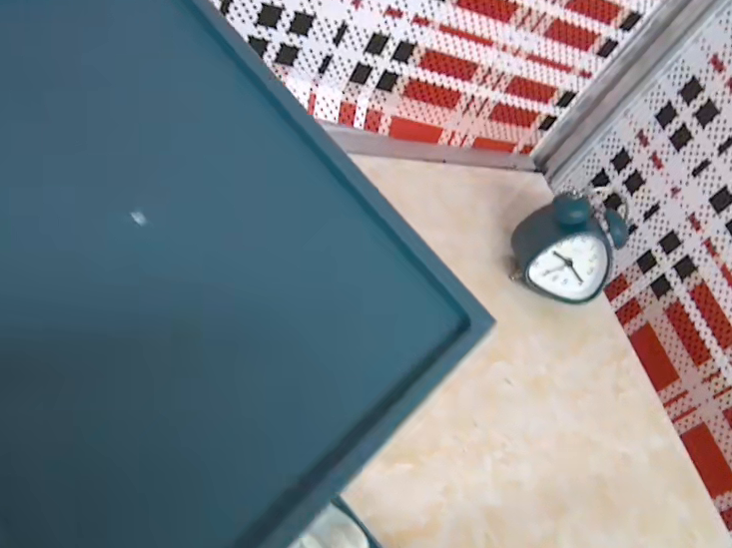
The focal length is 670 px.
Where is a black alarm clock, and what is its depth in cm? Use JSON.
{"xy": [565, 242], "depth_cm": 62.4}
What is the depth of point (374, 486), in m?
0.47
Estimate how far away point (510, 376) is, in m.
0.59
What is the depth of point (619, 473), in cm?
59.5
